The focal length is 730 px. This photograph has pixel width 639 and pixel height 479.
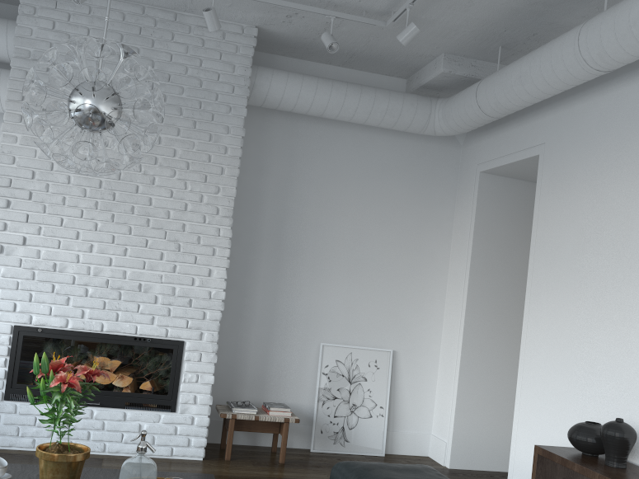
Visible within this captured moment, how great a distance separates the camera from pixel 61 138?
10.00ft

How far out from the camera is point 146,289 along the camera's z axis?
5.22 meters

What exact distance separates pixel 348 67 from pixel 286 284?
192 cm

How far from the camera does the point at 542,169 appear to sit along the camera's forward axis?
509 centimetres

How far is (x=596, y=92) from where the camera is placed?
180 inches

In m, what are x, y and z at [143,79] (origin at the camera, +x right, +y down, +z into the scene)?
(-0.69, -0.63, 2.88)

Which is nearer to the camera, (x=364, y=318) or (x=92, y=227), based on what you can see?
(x=92, y=227)

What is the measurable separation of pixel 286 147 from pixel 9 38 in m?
2.22

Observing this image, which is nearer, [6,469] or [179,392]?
[6,469]

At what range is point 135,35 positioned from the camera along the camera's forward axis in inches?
208

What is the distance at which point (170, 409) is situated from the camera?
5.22m

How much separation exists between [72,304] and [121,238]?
1.86 ft

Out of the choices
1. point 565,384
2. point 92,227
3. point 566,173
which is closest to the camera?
point 565,384

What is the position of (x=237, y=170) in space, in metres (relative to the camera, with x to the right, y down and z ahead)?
(-0.60, -0.51, 5.40)

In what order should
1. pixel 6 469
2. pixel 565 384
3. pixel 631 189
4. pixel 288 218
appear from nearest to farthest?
pixel 6 469
pixel 631 189
pixel 565 384
pixel 288 218

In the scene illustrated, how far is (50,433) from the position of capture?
503 centimetres

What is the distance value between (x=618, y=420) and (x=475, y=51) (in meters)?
2.99

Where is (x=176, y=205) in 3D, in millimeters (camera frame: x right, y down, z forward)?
(-1036, -244, 5289)

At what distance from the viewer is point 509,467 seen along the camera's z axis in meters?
4.99

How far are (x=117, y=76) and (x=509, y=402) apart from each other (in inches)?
177

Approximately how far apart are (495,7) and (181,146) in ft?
7.73

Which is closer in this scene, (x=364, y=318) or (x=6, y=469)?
(x=6, y=469)

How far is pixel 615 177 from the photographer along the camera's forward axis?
426 centimetres
